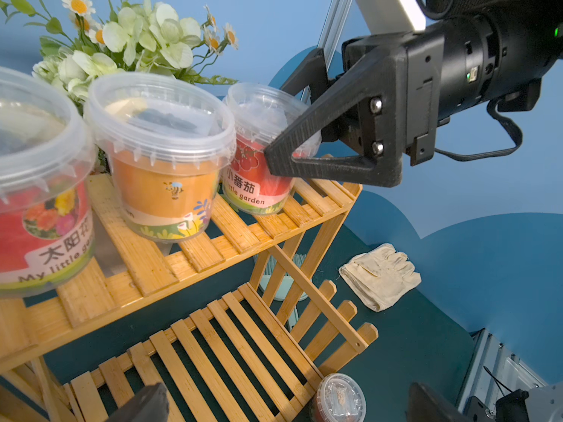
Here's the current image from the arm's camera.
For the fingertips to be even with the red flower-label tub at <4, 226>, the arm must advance 1.8 cm.
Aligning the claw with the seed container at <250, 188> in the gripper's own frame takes 2.6 cm left and 4.0 cm up.
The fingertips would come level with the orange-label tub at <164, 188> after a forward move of 6.2 cm.
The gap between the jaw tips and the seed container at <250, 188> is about 12.5 cm.
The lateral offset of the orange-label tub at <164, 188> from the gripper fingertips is 6.0 cm left.
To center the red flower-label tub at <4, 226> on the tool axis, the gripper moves 9.6 cm left and 5.5 cm up.
